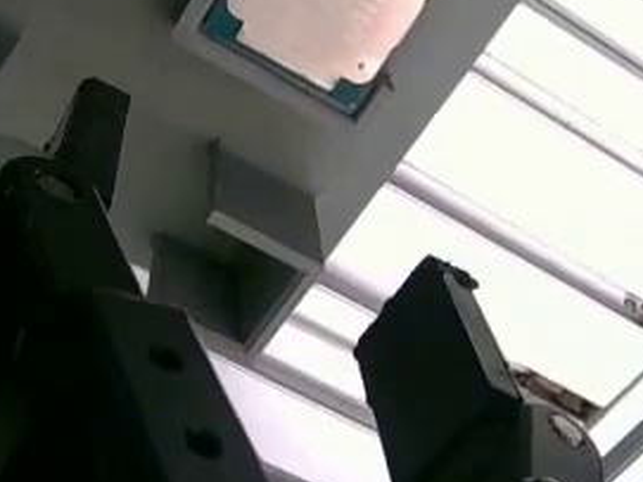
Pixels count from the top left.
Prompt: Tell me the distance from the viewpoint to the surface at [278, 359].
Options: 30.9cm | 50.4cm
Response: 30.9cm

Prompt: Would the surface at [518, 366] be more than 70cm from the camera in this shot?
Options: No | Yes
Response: No

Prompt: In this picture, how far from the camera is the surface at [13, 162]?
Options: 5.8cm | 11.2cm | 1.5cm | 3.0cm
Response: 11.2cm

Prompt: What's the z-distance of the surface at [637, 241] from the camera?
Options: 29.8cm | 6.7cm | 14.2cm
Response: 29.8cm

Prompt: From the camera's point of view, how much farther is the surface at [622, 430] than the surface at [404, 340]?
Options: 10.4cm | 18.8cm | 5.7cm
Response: 18.8cm

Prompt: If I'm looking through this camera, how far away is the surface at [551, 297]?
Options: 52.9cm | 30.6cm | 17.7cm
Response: 30.6cm

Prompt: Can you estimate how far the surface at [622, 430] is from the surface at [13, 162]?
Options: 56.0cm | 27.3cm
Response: 27.3cm

